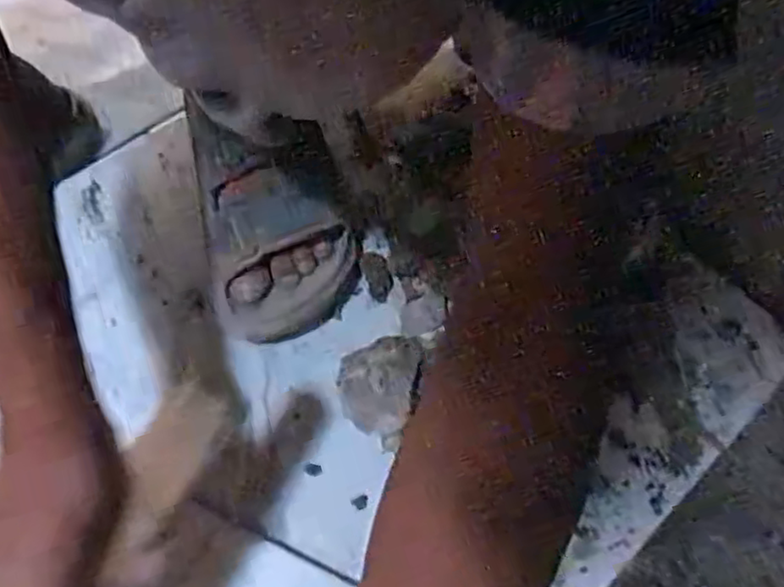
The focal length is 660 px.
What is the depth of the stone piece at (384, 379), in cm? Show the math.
Opposite edges: (383, 336), (383, 435)
Real size ≈ 6.8 cm
Size in pixels = 435 − 336 = 99 px
Distance from the camera = focal length × real size ÷ size in pixels = 660 × 6.8 ÷ 99 = 45.3 cm
